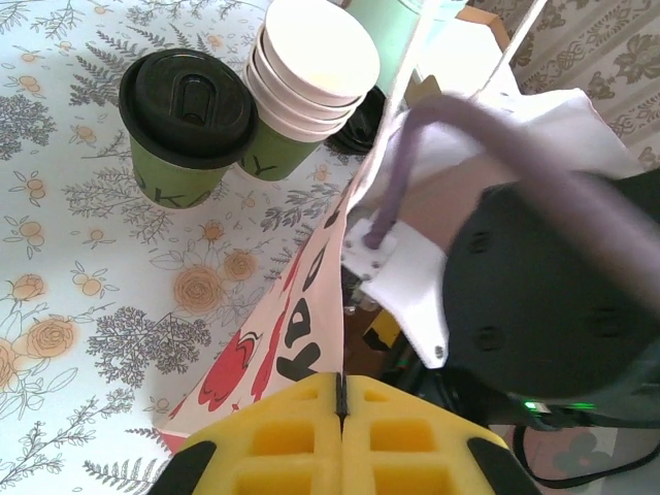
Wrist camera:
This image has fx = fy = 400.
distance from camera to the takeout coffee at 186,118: 25.3 cm
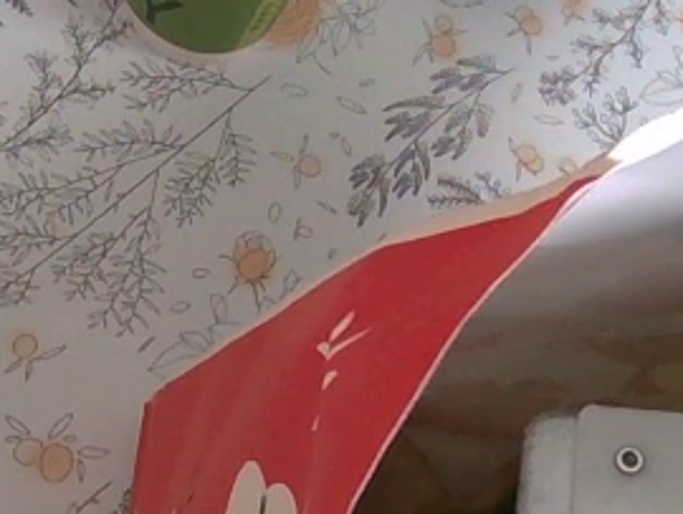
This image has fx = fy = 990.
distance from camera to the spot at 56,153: 36.8 cm
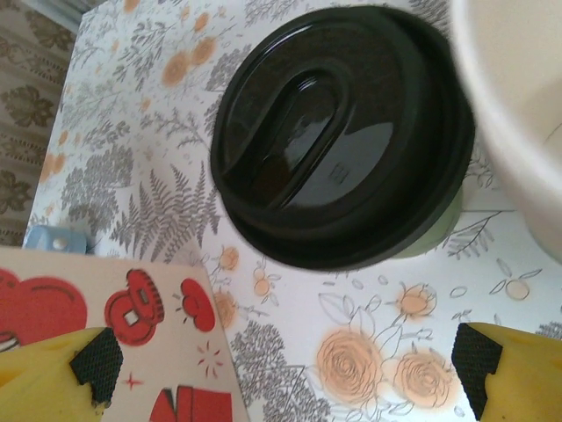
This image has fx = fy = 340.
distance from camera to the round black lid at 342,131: 9.5 cm
